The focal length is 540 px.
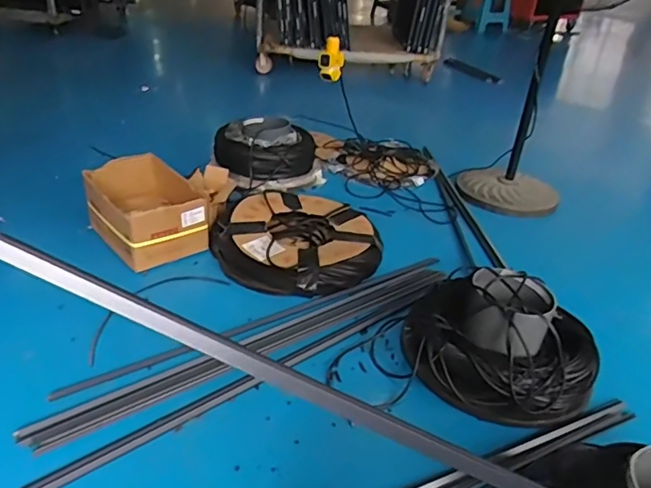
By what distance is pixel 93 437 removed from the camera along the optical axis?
1091 mm

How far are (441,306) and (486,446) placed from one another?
33.7 centimetres

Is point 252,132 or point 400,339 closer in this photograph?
point 400,339

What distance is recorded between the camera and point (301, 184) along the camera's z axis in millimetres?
2112

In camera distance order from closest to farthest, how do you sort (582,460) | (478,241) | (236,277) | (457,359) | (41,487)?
1. (41,487)
2. (582,460)
3. (457,359)
4. (236,277)
5. (478,241)

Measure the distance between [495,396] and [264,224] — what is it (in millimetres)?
843

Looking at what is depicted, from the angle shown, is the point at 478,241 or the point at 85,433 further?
the point at 478,241

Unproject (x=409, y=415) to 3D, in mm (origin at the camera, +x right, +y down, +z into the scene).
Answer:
(190, 387, 1233)

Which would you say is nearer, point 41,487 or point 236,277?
point 41,487

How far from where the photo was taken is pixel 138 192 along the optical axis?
173.2 cm

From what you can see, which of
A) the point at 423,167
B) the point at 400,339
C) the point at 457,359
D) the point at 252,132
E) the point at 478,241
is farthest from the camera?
the point at 423,167

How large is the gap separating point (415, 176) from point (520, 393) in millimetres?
1166

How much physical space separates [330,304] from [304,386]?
1121mm

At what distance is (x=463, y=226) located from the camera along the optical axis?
6.302 feet

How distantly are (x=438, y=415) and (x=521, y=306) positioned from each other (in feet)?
1.025

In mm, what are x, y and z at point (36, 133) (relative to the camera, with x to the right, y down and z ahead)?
(-1282, -492, 2338)

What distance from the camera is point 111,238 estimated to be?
5.212ft

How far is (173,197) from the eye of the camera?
70.03 inches

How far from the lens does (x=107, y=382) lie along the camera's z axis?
3.871 feet

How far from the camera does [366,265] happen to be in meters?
1.654

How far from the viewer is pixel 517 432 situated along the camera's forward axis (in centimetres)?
122.8

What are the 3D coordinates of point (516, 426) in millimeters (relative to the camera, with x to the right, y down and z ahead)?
(426, 407, 1229)

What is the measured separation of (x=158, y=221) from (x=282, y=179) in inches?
26.37
